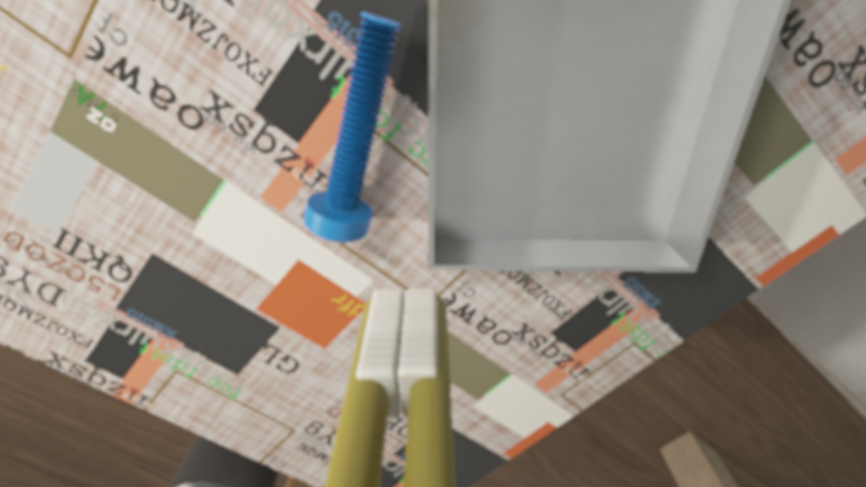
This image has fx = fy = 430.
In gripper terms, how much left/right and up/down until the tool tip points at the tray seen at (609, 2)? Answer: 9.7 centimeters to the right and 7.6 centimeters up should do it.
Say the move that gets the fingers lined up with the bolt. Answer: The offset is 3.3 centimeters to the left and 1.3 centimeters up.
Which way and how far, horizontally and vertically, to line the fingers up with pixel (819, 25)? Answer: It needs 21.2 centimeters to the right and 6.5 centimeters up.
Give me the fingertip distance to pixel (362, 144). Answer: 13.1 centimeters in a straight line.
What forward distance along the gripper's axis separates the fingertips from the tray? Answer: Approximately 14.9 centimeters.
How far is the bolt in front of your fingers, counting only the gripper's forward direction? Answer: That'd be 12.5 centimeters.
